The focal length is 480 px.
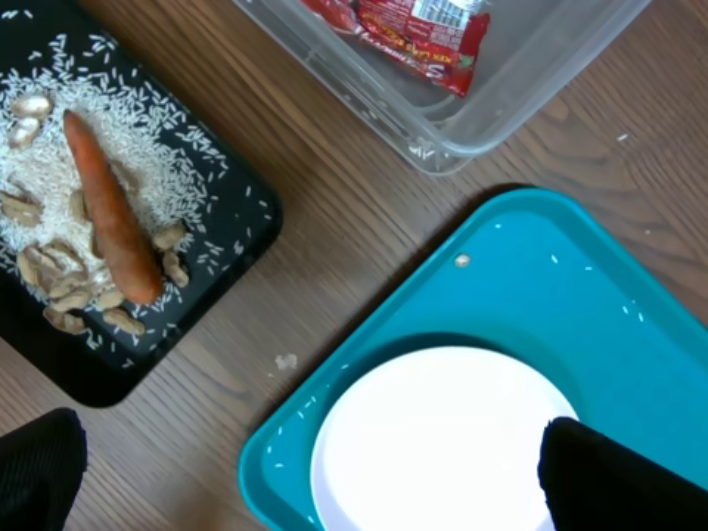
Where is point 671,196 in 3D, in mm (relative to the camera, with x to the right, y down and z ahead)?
(204, -44, 324)

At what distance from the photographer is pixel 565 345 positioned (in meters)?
0.336

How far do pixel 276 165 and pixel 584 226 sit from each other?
0.198 meters

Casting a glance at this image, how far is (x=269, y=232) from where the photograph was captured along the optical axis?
0.315 metres

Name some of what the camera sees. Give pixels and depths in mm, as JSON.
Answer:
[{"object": "white plate", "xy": [440, 441], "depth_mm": 338}, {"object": "carrot stick", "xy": [109, 207], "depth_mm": 288}, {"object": "red wrapper", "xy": [409, 30], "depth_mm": 277}, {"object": "black tray", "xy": [233, 221], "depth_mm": 313}]

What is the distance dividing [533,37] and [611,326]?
0.636 ft

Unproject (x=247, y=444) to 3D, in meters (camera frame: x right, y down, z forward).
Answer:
(-0.075, 0.125, 0.329)

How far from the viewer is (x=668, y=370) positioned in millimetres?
341

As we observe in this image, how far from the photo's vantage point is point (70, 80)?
11.43 inches

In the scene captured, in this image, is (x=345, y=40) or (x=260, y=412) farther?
(x=260, y=412)

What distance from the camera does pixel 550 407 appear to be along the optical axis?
33.1cm

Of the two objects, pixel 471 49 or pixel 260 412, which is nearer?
pixel 471 49

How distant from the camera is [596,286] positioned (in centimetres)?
32.9

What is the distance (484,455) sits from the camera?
1.120ft

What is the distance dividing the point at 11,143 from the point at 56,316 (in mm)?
118

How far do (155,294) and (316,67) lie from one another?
0.176 metres

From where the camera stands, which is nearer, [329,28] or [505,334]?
[329,28]

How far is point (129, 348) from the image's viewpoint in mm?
327
